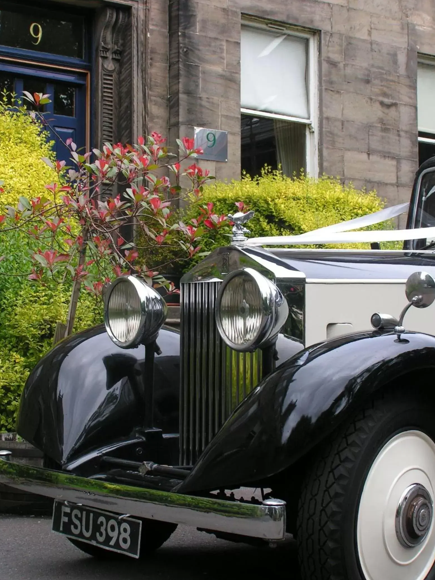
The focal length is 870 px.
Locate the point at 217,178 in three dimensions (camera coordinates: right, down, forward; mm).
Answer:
(0, -1180, 9235)

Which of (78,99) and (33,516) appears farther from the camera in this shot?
(78,99)

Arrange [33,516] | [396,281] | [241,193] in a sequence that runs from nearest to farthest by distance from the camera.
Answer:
[396,281] → [33,516] → [241,193]

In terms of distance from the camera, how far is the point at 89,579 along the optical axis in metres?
3.63

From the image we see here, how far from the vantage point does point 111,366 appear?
12.8ft

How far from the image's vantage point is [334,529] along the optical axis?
272 centimetres

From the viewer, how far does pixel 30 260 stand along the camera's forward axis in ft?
18.4

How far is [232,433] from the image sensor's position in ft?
9.51

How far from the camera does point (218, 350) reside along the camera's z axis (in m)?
3.53

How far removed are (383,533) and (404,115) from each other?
8.74 meters

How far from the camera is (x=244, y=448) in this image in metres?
2.85

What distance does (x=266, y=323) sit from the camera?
3.07 m

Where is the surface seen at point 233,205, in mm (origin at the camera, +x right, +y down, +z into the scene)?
(153, -794, 8264)

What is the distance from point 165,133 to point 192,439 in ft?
19.3

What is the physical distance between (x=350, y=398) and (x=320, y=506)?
355mm

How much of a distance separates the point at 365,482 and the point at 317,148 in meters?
7.78

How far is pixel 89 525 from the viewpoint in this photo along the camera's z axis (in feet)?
10.9

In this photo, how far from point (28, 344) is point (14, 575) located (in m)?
1.99

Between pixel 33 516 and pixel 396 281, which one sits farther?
pixel 33 516

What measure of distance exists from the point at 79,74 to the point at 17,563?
21.2ft

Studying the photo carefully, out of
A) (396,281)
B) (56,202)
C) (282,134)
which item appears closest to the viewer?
(396,281)

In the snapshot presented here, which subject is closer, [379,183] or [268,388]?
[268,388]

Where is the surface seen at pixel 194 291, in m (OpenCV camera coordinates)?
(-0.10, 0.01, 3.69)
